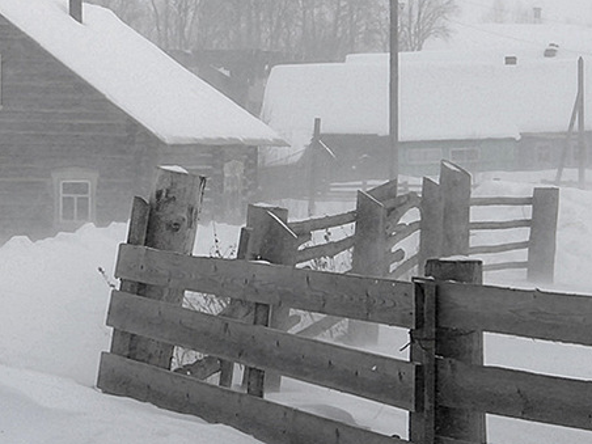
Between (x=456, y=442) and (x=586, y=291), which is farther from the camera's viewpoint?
(x=586, y=291)

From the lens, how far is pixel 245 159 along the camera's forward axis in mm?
32123

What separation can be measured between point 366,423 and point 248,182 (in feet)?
78.2

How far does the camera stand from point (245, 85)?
61.0 m

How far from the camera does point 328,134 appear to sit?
2130 inches

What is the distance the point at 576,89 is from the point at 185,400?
5253cm

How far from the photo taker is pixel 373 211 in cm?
1286

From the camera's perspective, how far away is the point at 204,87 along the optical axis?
33.7 m

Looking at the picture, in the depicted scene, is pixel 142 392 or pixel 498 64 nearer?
pixel 142 392

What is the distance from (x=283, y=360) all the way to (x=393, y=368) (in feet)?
2.79

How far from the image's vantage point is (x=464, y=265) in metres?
6.62

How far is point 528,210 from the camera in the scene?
26413mm

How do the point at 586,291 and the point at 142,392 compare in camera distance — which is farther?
the point at 586,291

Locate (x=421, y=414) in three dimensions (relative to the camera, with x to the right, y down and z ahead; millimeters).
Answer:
(608, 950, 6556)

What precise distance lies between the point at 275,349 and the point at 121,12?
62.9m

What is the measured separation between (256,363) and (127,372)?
117 cm

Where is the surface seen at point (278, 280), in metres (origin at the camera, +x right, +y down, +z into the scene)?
(-0.11, 0.34, 7.58)

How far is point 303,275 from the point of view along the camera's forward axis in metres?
7.42

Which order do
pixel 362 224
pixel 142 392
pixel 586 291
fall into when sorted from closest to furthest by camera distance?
pixel 142 392
pixel 362 224
pixel 586 291

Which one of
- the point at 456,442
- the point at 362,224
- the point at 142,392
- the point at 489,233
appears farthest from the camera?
the point at 489,233

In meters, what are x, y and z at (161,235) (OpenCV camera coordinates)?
(-0.90, 0.09, 8.66)

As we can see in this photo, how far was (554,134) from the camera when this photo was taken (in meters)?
56.6

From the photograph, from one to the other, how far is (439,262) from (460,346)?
0.42 metres
